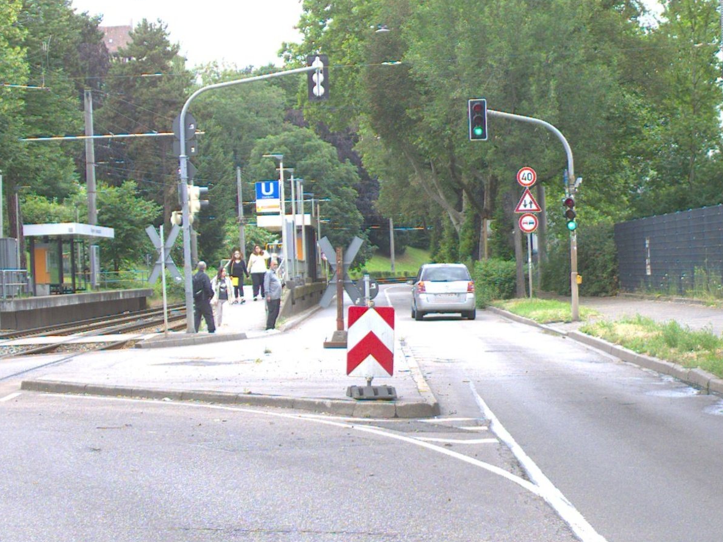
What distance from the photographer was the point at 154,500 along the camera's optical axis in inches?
539

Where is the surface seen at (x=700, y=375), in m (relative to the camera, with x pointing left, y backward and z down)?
(-4.61, -28.44, 1.42)

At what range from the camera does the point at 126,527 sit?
12.2m

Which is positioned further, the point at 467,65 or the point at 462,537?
the point at 467,65

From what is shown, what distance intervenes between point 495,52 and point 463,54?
1.03 meters

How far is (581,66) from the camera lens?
66620 millimetres

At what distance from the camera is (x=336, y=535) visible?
468 inches

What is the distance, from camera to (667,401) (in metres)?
24.1

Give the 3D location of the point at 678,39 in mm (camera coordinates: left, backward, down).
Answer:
(-11198, -73765, -8133)

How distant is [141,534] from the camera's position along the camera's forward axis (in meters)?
11.9

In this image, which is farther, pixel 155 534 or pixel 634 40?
pixel 634 40

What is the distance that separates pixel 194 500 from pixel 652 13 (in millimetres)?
61178

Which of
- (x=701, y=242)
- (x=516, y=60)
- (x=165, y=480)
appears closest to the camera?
(x=165, y=480)

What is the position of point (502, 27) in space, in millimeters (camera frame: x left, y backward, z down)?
(-4695, -69681, -8061)

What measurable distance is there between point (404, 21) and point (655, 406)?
178 feet

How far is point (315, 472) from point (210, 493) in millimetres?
1749

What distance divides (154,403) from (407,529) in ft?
37.9

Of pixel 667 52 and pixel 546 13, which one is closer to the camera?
pixel 546 13

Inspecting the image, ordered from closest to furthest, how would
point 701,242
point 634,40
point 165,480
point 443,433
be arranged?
point 165,480 < point 443,433 < point 701,242 < point 634,40

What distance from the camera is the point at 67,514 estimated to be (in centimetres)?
1278

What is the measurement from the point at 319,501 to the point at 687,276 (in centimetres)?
5000

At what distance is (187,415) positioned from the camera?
21.3 metres

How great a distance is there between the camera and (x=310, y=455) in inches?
676
